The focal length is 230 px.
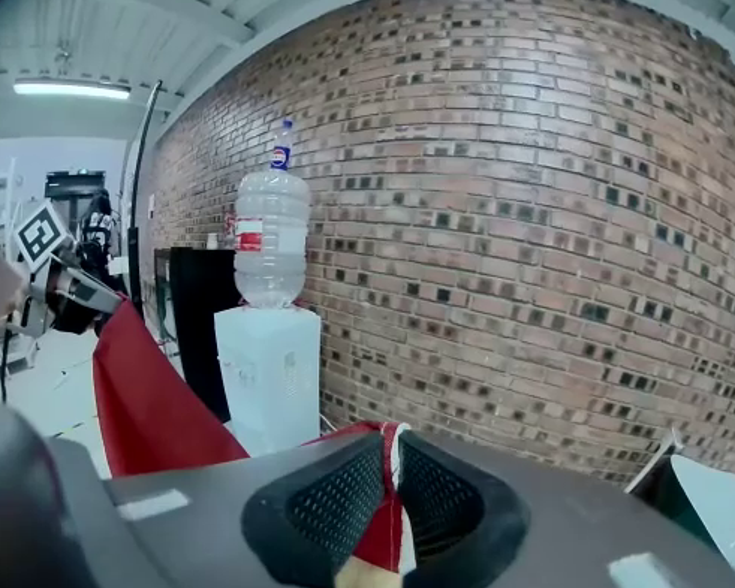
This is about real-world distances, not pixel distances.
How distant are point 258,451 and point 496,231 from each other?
121.3cm

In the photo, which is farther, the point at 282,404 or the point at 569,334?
the point at 282,404

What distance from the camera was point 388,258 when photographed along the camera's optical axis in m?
0.81

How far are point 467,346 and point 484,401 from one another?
0.726ft

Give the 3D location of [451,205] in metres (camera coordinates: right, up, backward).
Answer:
(0.261, 0.288, -0.682)

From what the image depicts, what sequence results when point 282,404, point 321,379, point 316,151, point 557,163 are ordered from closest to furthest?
1. point 557,163
2. point 282,404
3. point 316,151
4. point 321,379

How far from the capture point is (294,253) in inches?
29.10

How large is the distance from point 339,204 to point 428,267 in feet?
1.45

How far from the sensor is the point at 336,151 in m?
0.88

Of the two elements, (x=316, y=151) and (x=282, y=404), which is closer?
(x=282, y=404)

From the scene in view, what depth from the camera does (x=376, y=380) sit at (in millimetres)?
902

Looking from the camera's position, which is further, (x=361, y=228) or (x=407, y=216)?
(x=361, y=228)

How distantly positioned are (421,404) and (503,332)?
0.43m

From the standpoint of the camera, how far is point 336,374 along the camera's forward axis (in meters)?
1.01

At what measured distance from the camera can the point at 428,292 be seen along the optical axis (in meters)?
0.75

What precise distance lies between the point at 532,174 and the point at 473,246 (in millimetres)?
289

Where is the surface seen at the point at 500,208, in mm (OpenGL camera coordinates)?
(394, 270, -608)

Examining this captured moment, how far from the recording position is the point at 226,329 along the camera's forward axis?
0.74 meters

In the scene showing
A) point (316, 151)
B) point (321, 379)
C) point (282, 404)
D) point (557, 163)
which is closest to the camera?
point (557, 163)

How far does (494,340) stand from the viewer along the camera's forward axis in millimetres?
652

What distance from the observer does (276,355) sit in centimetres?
69.6

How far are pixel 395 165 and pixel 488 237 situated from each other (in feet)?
1.34

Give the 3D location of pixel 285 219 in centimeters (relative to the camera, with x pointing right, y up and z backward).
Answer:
(-25.6, 23.4, -69.2)
